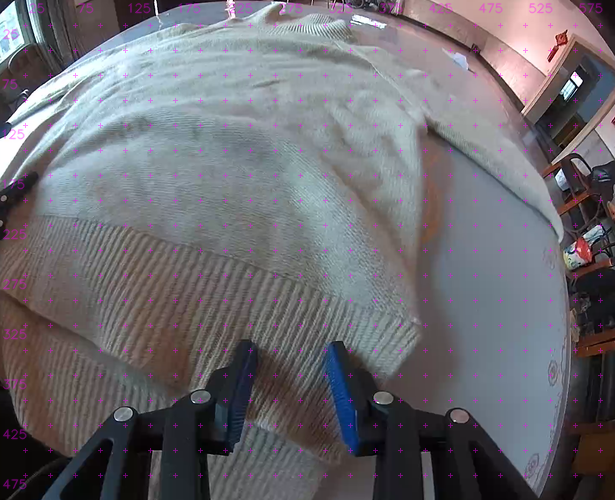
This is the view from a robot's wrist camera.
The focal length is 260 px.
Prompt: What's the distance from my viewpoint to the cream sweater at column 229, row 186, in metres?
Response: 0.136 metres.

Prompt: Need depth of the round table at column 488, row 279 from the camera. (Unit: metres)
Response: 0.157 metres.

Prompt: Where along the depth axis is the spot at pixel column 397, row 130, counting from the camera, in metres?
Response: 0.186 metres.

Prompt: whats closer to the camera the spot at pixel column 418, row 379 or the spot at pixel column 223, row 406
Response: The spot at pixel column 223, row 406.

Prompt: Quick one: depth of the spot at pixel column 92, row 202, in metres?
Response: 0.121 metres.

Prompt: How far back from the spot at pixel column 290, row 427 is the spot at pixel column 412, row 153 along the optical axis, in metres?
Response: 0.079 metres.

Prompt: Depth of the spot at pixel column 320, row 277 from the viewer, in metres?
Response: 0.118 metres.

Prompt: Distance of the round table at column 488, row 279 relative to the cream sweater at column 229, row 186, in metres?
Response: 0.184 metres.

